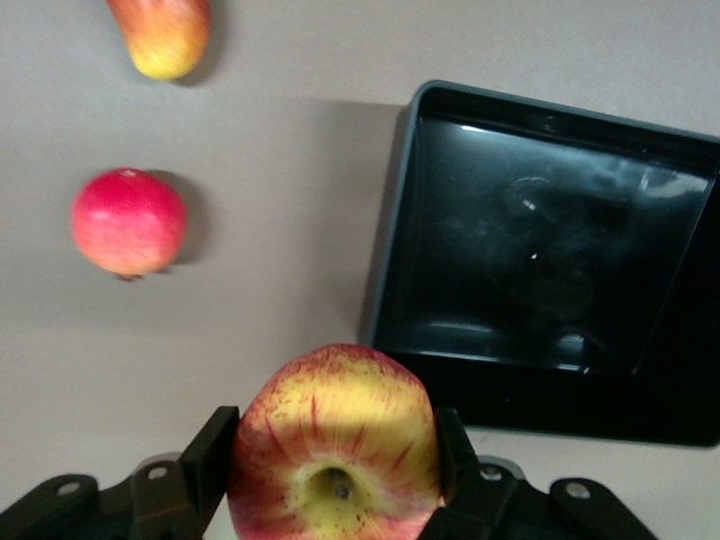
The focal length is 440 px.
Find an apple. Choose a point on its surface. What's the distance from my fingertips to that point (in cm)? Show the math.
Where the fingertips would meet: pixel (336, 439), depth: about 16.4 cm
Apple: pixel (335, 460), depth: about 12.4 cm
Ahead = object depth - fingertip depth = 12.4 - 16.4 = -4.0 cm
Right of the fingertips: about 0.2 cm
Down from the fingertips: about -0.9 cm
Total distance = sqrt(ahead^2 + right^2 + down^2) = sqrt((-4.0)^2 + 0.2^2 + (-0.9)^2) = 4.1 cm
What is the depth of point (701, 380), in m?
0.400
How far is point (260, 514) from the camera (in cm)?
12.6
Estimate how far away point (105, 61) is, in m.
0.327
